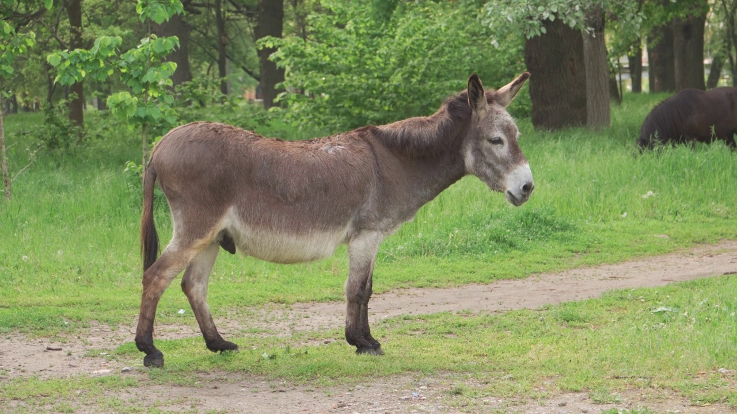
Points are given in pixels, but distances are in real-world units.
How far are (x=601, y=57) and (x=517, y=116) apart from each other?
138 inches

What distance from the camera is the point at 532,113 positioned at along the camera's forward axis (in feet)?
55.4

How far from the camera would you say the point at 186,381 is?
5285 mm

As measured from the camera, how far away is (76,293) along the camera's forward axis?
7961 millimetres

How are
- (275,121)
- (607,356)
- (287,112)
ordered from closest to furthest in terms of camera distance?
1. (607,356)
2. (287,112)
3. (275,121)

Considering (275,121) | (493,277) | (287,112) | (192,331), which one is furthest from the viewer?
(275,121)

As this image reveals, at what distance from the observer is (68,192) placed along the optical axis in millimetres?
11867

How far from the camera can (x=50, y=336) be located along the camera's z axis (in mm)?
6566

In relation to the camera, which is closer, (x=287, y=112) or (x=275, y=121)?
(x=287, y=112)

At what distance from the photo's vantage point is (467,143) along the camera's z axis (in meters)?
5.99

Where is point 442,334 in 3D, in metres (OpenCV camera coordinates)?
(0.64, 1.10, 6.72)

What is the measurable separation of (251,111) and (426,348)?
38.5ft

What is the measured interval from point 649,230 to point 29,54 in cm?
1604

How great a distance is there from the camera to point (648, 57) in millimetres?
34062

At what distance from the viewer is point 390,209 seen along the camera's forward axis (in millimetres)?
5902

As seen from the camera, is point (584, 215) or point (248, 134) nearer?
point (248, 134)

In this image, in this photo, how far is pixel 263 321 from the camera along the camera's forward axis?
7258 mm

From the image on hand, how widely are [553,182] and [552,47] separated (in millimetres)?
5011

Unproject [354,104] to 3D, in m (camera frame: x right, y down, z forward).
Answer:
(-0.28, -2.06, 15.67)

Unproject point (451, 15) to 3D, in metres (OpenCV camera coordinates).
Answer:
(1.94, -4.49, 18.25)

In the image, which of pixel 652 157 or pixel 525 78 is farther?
pixel 652 157

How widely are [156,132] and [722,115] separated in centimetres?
1050

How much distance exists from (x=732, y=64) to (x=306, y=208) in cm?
3214
